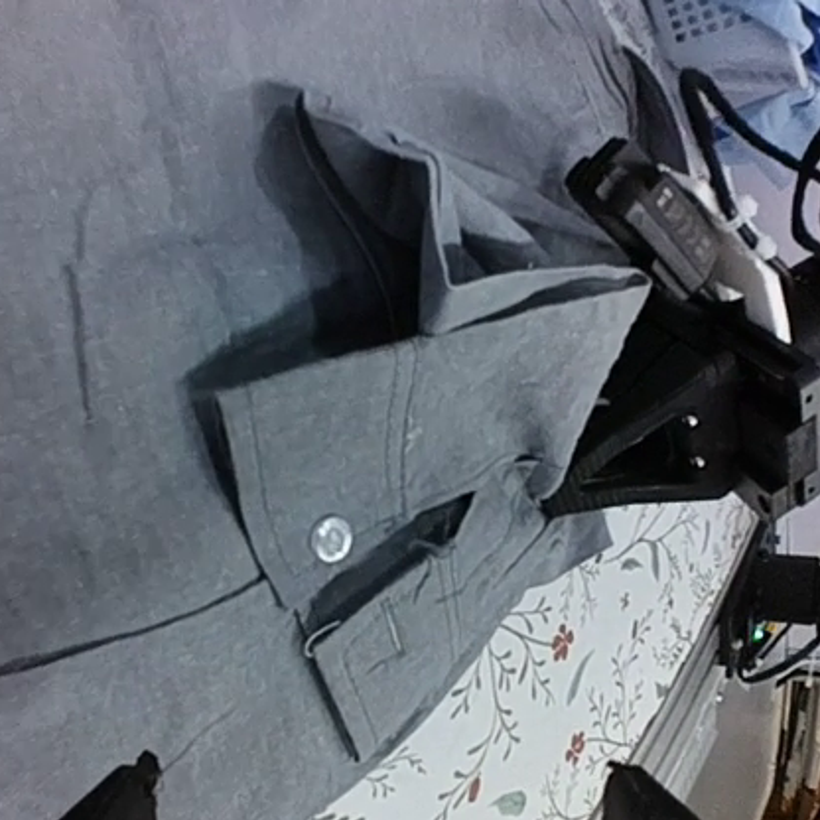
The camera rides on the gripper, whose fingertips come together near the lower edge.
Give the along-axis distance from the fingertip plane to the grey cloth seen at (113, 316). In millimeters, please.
68 mm
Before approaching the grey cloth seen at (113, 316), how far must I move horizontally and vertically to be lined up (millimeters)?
55 mm left / 59 mm up
